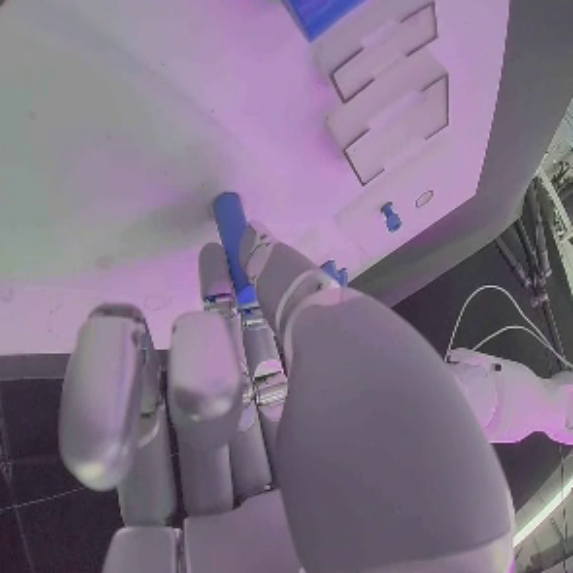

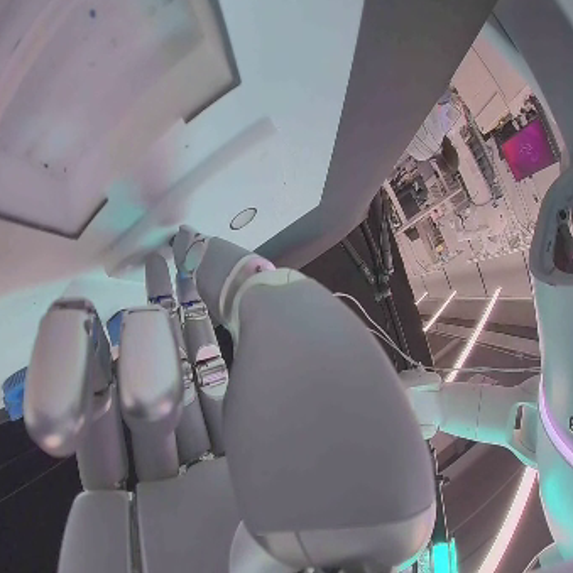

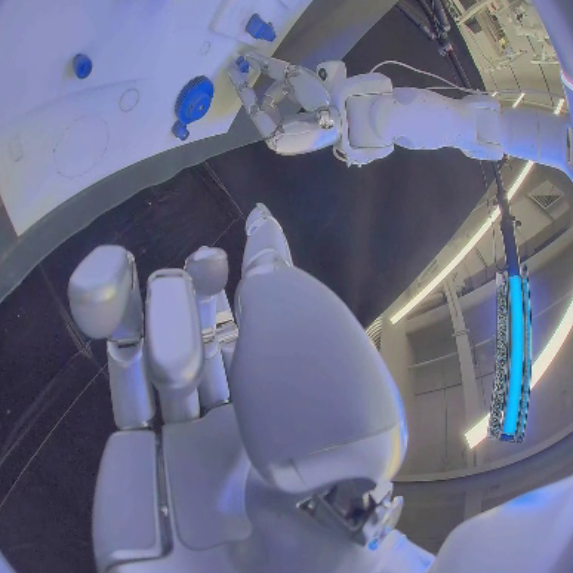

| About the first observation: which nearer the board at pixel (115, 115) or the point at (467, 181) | the board at pixel (115, 115) |
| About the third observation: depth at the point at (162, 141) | 8.8 inches |
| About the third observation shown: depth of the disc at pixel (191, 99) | 7.5 inches |
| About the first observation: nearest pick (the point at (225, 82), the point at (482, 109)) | the point at (225, 82) |
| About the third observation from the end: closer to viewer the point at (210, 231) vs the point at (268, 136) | the point at (268, 136) |
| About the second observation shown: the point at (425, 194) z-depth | 115.9 inches |
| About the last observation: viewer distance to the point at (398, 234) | 36.0 inches |
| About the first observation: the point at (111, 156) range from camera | 4.0 inches |
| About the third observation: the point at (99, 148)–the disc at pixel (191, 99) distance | 4.9 inches |
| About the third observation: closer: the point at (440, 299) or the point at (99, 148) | the point at (99, 148) |
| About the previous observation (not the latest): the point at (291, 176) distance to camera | 6.5 inches |
